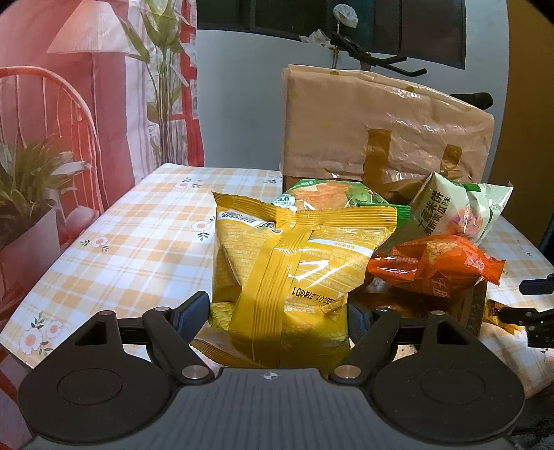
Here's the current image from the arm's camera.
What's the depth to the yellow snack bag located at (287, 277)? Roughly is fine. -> 12 cm.
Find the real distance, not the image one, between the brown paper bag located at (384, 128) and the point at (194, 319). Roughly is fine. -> 28 cm.
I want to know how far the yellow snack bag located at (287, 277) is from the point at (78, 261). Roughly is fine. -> 33 cm.
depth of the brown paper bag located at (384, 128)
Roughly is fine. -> 26 cm.
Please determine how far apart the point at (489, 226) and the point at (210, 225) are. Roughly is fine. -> 38 cm.
